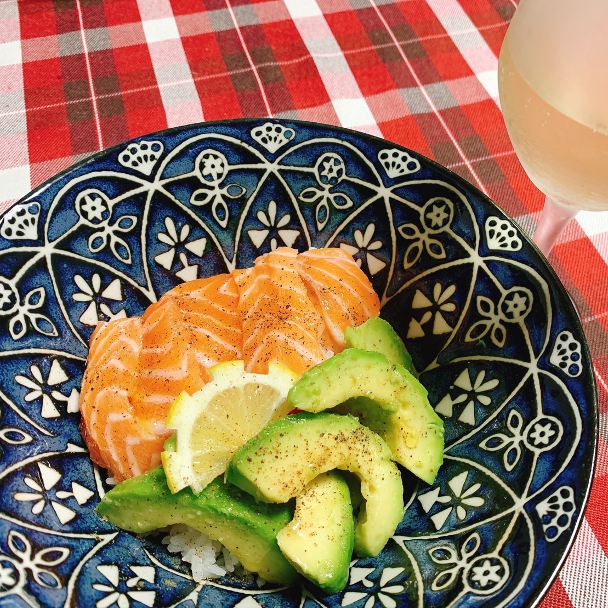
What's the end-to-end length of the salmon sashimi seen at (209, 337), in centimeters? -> 11.5 centimeters
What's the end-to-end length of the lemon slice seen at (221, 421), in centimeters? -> 5.2 centimeters
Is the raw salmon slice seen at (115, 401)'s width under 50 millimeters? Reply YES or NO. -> YES
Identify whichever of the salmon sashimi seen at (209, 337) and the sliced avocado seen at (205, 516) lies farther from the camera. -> The salmon sashimi
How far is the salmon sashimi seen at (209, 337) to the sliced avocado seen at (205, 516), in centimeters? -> 6.9 centimeters
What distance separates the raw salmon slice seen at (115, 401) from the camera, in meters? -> 0.268 meters
